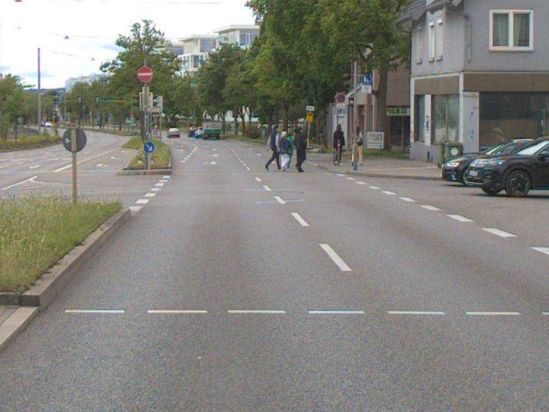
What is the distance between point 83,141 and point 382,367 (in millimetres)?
12750

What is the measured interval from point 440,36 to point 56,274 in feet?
129

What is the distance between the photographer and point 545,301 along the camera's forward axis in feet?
35.5

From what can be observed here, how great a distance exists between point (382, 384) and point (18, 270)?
442cm

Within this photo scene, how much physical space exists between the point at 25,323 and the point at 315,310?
8.50ft

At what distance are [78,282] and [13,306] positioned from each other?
79.1 inches

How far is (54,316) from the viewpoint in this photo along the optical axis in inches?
378

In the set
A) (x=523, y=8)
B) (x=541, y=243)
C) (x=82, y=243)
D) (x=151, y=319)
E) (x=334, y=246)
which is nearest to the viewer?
(x=151, y=319)

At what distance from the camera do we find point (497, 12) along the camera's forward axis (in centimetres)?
4371

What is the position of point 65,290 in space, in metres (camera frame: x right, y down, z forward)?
(-2.00, 0.77, 10.95)

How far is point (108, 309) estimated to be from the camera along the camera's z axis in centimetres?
1004

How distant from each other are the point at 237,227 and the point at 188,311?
28.1 ft

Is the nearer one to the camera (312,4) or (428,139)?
(428,139)

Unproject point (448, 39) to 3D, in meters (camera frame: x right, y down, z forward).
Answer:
(7.12, -6.49, 46.64)

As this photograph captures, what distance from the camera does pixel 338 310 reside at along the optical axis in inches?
397

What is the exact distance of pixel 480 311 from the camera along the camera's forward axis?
10282mm

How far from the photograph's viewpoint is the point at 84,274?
39.9 ft

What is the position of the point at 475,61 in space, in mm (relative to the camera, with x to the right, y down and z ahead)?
(7708, -5277, 43769)

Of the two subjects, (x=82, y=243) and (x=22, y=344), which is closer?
(x=22, y=344)

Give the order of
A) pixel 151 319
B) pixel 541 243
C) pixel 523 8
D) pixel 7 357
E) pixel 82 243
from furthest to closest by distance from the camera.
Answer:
pixel 523 8 → pixel 541 243 → pixel 82 243 → pixel 151 319 → pixel 7 357

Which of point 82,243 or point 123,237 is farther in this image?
point 123,237

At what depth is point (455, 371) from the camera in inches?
301

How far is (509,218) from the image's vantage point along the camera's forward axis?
21435 millimetres
